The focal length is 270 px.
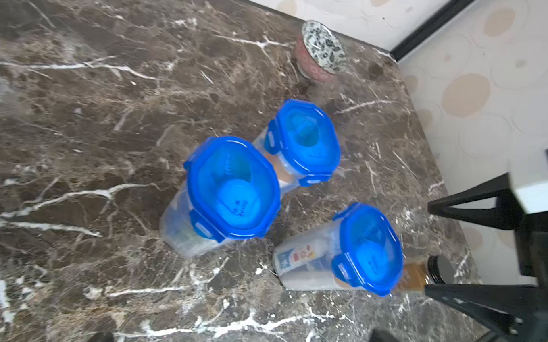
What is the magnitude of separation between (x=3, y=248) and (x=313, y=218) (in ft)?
1.308

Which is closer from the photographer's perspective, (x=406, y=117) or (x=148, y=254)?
(x=148, y=254)

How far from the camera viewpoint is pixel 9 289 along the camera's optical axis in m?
0.213

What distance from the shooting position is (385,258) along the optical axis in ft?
0.968

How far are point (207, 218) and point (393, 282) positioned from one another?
0.207 meters

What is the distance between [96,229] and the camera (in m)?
0.272

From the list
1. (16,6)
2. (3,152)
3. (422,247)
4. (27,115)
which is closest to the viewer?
(3,152)

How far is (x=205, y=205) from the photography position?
0.660 ft

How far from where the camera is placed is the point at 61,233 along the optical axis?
0.828 feet

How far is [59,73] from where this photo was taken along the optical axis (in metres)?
0.310

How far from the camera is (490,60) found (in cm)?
76.3

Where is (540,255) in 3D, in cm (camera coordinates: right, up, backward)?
(20.7, -6.4, -23.6)

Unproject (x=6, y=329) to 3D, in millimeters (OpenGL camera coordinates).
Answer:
(-238, -131, -203)

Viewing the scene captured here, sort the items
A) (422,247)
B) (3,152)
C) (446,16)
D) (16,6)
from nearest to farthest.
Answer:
(3,152) → (16,6) → (422,247) → (446,16)

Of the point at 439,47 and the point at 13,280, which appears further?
the point at 439,47

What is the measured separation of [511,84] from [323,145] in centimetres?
67.4

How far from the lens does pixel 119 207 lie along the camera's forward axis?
0.294m

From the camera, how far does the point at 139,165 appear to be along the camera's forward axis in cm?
32.6

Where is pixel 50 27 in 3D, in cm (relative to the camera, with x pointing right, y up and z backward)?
(-28.4, 17.0, -32.5)

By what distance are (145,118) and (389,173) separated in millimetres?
518

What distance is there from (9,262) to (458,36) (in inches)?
40.57

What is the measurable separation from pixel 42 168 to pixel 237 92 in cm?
30.0

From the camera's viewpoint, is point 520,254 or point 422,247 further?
point 422,247
